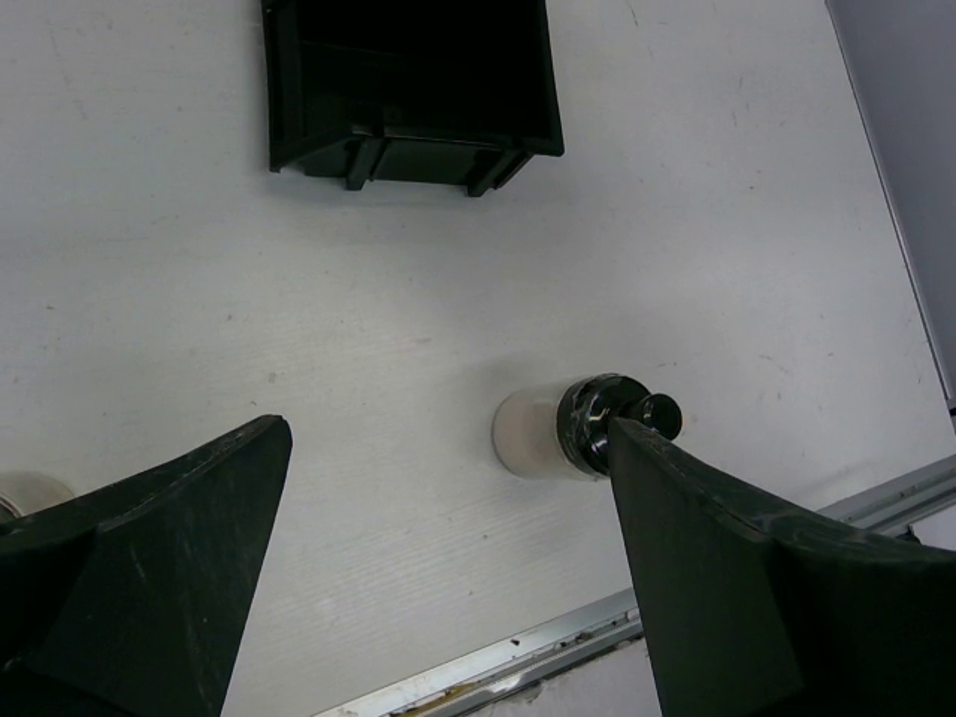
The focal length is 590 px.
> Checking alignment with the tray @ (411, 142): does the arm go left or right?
left
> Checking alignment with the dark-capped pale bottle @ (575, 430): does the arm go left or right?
right
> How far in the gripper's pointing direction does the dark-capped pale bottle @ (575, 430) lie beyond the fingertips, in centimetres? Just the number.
9.4
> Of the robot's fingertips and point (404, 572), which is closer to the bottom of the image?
point (404, 572)
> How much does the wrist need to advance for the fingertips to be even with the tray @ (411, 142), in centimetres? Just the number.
23.7
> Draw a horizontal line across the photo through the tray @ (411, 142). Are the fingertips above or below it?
below
